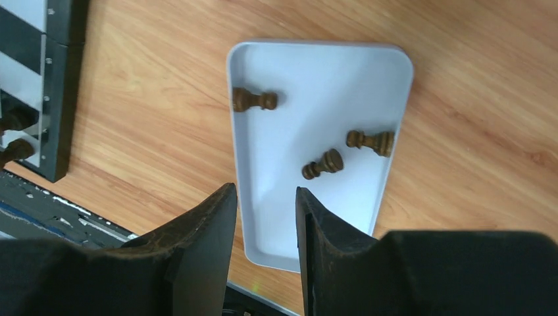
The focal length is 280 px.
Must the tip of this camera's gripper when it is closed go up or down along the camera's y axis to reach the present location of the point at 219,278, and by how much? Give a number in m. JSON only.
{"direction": "down", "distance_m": 0.028}

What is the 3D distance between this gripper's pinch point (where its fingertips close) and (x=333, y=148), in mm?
62

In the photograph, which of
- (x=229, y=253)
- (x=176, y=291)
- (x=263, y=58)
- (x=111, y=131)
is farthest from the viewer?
(x=111, y=131)

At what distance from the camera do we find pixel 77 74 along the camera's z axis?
0.198 m

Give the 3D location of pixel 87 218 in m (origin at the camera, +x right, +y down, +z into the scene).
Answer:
(-0.202, 0.067, 0.300)

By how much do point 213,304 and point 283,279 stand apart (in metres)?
0.196

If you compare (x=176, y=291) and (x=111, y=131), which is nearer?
(x=176, y=291)

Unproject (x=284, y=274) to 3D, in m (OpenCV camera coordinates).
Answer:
(0.008, 0.114, 0.273)

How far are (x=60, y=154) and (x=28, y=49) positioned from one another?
0.294 ft

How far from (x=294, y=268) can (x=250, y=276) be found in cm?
6.1

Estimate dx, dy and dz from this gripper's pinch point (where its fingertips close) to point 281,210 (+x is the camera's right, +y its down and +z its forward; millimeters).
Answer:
(10, 25, 76)

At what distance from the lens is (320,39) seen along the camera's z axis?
0.154m

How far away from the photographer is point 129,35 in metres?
0.177

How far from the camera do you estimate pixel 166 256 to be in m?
0.058

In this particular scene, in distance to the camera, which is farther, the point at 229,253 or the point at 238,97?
the point at 238,97

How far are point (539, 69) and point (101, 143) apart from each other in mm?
295

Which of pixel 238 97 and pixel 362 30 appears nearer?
pixel 362 30

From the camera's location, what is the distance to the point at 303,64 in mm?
161

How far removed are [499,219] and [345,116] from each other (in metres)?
0.128

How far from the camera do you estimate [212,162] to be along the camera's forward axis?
0.715 feet

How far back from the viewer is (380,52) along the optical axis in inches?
5.80

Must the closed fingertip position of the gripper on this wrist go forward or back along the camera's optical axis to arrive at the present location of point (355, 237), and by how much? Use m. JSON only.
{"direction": "back", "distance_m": 0.074}

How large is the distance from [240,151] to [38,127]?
0.532 ft

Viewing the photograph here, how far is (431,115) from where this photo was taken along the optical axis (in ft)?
0.532

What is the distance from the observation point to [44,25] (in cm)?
16.9

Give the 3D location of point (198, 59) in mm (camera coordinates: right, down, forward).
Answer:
(-49, -61, 176)

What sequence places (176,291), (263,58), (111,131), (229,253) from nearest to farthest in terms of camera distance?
(176,291) → (229,253) → (263,58) → (111,131)
